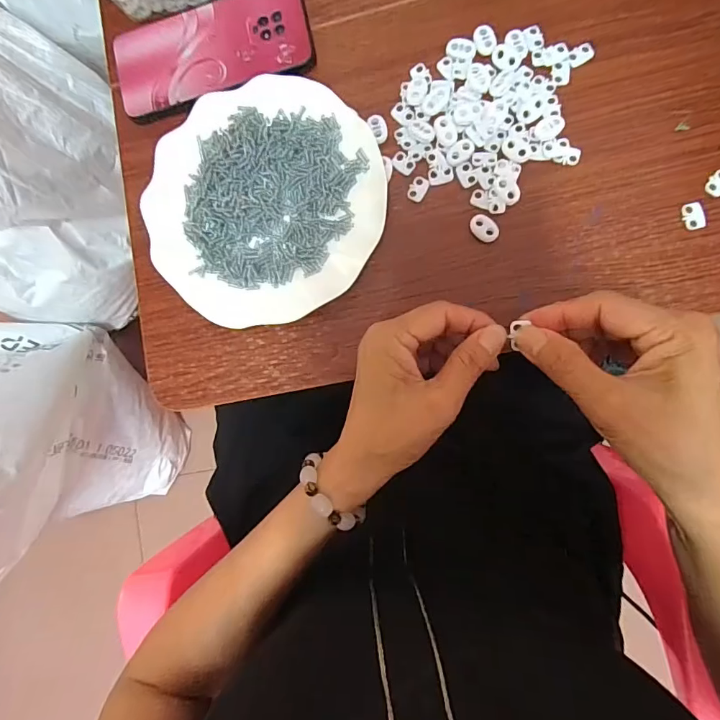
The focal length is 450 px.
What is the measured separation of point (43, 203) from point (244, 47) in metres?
0.37

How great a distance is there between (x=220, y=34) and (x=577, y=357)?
37.3cm

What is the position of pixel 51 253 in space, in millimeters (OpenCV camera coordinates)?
(-438, -151, 631)

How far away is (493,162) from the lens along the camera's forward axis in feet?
1.08

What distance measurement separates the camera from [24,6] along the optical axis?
61.6 cm

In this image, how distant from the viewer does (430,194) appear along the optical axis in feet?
1.11

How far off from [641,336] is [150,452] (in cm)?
79.3

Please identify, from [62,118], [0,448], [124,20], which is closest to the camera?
[124,20]

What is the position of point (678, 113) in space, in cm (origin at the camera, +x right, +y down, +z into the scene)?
(23.1, -17.9, 31.9)

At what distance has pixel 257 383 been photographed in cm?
35.6

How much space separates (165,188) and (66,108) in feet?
1.21

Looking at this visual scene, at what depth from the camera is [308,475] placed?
272mm

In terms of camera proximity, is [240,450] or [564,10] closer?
[564,10]

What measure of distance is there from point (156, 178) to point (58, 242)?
0.37 meters

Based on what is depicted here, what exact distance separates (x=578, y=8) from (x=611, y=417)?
0.31m

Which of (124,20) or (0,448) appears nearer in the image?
(124,20)

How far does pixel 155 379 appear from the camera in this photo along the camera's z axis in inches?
14.17

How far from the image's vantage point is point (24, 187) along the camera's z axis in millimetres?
530

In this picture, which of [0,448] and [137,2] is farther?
[0,448]

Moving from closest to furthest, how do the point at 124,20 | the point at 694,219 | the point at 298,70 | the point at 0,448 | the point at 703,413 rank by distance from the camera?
the point at 703,413 → the point at 694,219 → the point at 298,70 → the point at 124,20 → the point at 0,448

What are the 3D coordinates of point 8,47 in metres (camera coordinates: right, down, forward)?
(-0.425, -0.378, 0.534)

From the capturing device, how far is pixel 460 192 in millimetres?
336

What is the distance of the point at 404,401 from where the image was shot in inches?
9.71
